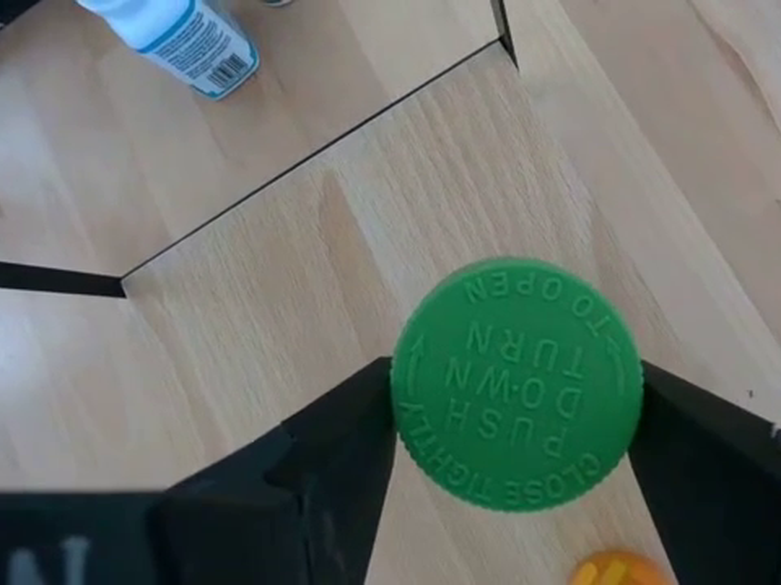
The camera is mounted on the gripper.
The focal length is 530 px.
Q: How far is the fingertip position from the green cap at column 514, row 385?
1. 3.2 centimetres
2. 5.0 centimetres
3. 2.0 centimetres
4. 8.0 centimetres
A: 3
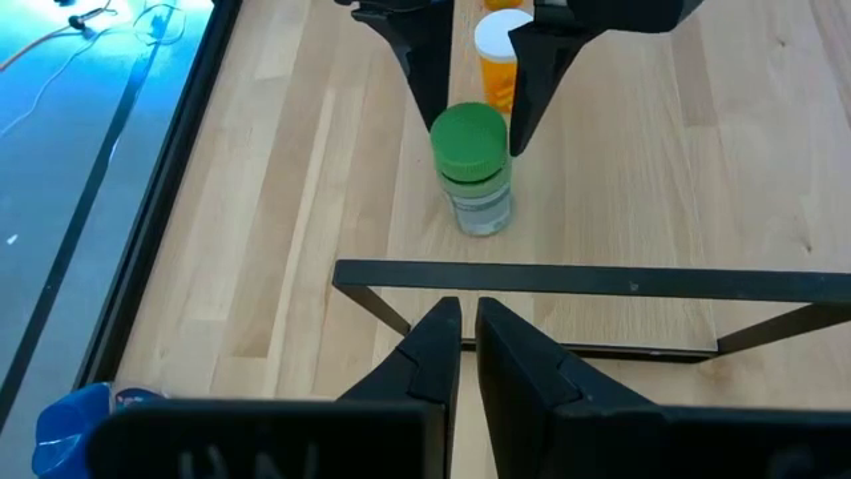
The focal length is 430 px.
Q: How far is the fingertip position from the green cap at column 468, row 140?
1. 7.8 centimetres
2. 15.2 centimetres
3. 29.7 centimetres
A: 2
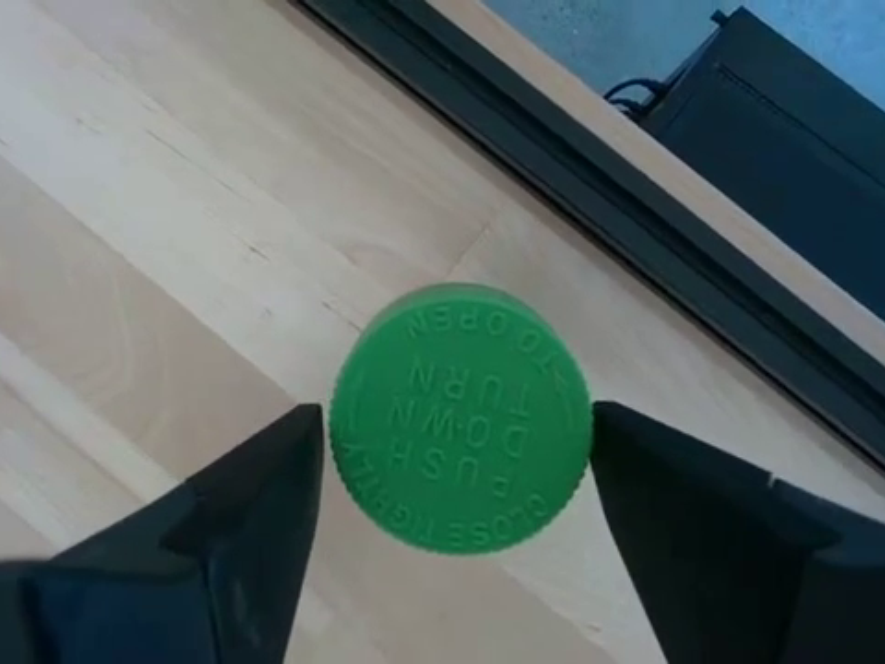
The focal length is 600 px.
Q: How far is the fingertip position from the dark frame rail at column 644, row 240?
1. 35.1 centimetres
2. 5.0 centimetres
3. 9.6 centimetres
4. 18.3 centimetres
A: 3
